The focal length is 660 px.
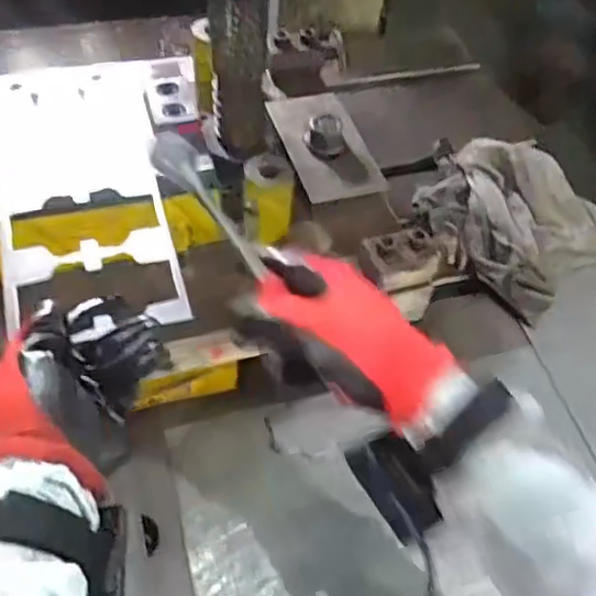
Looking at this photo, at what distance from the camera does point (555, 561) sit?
34.0cm

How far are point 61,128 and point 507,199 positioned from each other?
0.515 m

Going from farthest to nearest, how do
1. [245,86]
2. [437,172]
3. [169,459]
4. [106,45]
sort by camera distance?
[106,45] > [437,172] > [169,459] > [245,86]

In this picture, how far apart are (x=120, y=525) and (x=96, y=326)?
0.131 m

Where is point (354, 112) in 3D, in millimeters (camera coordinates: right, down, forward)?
(92, -302, 1095)

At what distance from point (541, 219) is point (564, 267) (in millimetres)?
74

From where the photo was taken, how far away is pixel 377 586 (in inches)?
23.01

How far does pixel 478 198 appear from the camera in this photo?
79.2 cm

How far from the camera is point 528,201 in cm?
80.7

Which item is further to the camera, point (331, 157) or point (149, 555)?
point (331, 157)

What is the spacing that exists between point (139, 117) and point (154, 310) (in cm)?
20.8

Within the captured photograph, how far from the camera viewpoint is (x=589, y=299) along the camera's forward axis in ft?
2.517

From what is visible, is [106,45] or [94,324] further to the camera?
[106,45]

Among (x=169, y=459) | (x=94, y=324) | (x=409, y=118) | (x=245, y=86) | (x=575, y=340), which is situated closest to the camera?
(x=94, y=324)

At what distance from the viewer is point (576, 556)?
0.338m

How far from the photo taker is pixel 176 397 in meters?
0.611

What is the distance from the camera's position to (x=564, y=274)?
2.489ft

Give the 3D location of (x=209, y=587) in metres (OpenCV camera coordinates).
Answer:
(-0.075, 0.244, 0.551)

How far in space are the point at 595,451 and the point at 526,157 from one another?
35.8cm

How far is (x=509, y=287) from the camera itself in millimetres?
740

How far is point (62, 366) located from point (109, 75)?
33.4 centimetres

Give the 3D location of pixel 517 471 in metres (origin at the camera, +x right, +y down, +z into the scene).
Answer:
(0.119, 0.094, 0.358)

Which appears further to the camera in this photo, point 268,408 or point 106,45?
point 106,45
